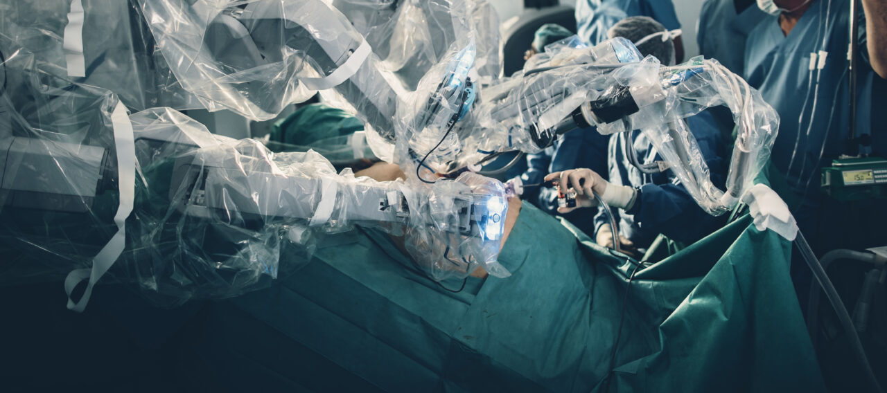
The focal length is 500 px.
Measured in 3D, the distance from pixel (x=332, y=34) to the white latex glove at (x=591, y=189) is 767 mm.
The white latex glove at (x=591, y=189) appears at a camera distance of 1310 mm.
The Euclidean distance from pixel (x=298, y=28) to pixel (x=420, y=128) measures 288 mm.
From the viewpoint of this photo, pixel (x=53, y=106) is 893 mm away.
